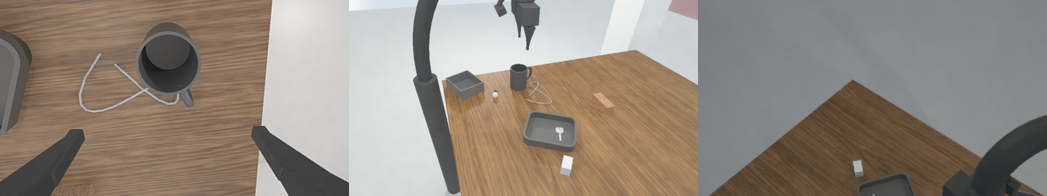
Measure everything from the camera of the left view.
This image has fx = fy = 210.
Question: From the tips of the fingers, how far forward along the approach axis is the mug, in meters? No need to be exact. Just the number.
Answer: 0.18

